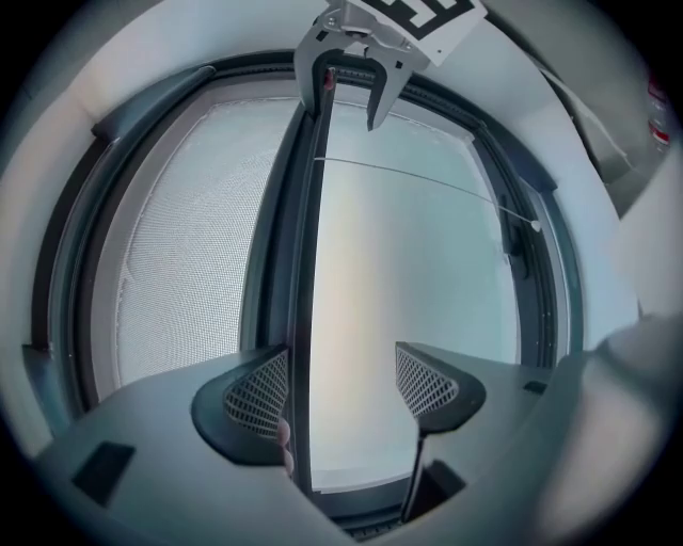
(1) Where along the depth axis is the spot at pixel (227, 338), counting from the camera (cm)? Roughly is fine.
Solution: 15 cm
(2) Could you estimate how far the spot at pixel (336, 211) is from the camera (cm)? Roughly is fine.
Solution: 21 cm
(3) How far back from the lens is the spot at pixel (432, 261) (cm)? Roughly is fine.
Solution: 22 cm
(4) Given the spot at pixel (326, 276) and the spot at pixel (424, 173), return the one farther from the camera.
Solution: the spot at pixel (424, 173)
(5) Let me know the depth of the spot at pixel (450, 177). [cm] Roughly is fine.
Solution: 28 cm
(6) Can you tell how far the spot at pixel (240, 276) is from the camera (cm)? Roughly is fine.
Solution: 17 cm
